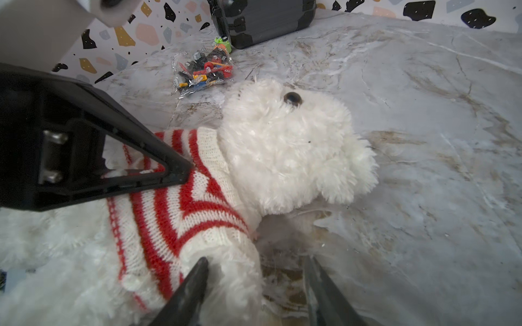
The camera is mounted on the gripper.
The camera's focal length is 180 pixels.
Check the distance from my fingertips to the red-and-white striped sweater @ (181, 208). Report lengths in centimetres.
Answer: Roughly 6 centimetres.
